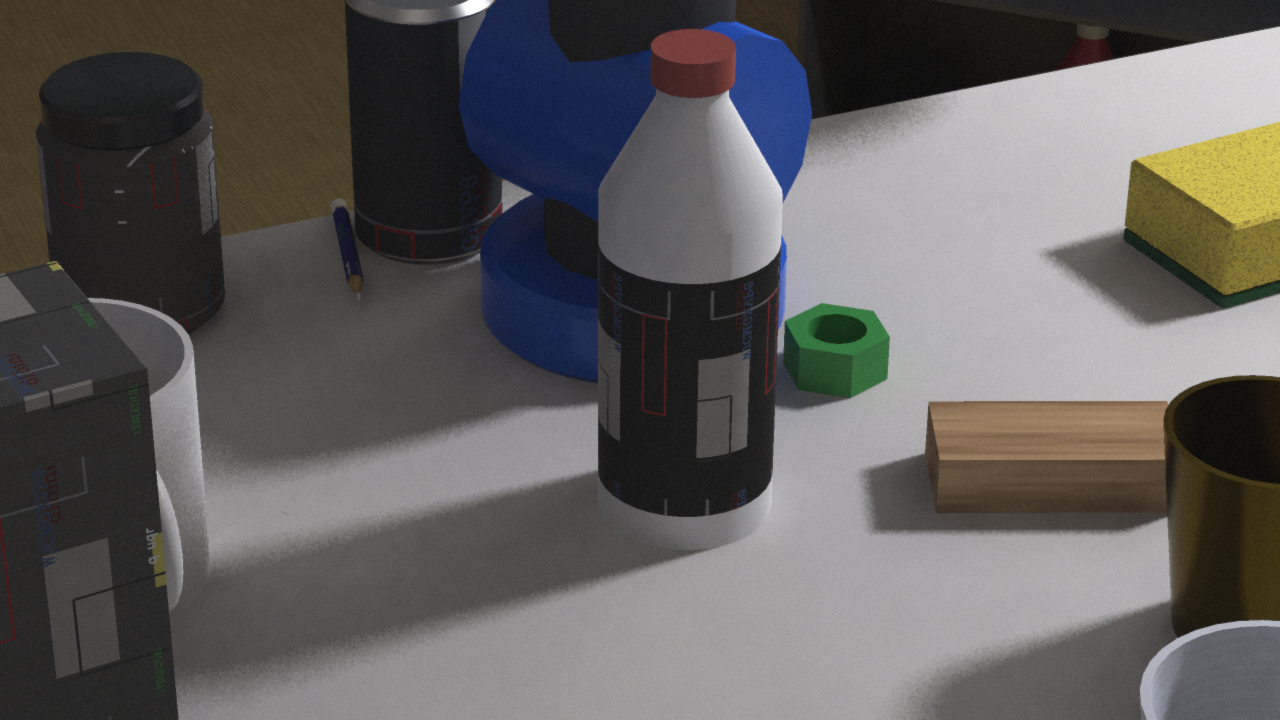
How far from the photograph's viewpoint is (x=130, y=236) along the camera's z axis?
3.927 ft

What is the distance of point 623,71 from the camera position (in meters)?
1.155

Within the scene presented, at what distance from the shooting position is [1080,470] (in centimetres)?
111.8

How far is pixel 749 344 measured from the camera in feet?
3.501

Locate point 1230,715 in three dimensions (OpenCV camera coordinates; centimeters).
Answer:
(18.1, 10.9, 90.0)

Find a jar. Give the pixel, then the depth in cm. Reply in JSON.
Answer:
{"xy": [133, 183], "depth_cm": 118.5}

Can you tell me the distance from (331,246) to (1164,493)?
0.399 meters

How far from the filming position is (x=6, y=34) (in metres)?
3.178

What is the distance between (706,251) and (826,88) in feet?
5.916

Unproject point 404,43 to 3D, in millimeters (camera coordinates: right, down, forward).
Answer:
(-99, -133, 1236)

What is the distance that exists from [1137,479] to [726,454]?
0.532ft

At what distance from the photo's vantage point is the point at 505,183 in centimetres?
136.2

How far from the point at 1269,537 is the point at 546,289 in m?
0.336

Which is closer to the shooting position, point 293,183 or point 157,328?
point 157,328

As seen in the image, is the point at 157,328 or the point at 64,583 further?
the point at 157,328

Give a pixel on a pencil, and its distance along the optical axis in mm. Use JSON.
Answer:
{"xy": [347, 245], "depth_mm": 1294}

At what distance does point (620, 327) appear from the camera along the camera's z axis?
1067mm

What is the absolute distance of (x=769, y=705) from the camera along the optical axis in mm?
1021
